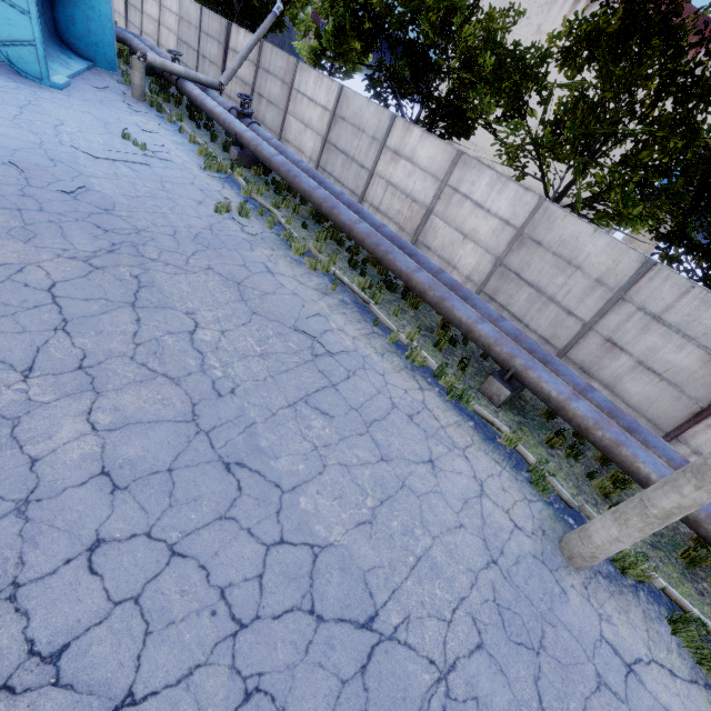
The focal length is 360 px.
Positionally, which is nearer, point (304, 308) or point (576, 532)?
point (576, 532)

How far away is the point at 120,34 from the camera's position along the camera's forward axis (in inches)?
704

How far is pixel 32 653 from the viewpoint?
2713 mm

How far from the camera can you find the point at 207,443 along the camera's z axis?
14.9ft

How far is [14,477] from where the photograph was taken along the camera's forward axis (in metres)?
3.49

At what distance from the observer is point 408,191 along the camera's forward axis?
11844 millimetres

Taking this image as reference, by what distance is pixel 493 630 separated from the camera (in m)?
4.22

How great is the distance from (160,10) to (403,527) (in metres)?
30.5

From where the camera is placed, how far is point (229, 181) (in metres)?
11.8

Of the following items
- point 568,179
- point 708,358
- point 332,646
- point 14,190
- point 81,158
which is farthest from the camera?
point 568,179

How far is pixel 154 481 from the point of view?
3.97 metres

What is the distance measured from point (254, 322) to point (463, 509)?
4.83 metres

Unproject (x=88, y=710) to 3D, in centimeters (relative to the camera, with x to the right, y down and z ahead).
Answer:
(-194, 258, 258)

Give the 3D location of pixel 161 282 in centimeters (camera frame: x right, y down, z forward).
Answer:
(-358, -134, 656)

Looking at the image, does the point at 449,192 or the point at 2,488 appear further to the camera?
the point at 449,192

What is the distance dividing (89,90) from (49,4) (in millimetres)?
4542

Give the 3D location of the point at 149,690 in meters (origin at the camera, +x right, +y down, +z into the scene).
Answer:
(-1.63, 2.64, 2.81)

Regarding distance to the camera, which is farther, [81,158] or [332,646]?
[81,158]

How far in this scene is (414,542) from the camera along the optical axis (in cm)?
466

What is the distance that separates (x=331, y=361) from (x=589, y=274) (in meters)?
6.77

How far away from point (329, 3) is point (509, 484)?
24.7 meters

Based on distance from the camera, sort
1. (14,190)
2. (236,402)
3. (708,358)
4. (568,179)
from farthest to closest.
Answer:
(568,179)
(708,358)
(14,190)
(236,402)

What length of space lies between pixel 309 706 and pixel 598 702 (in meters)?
3.45
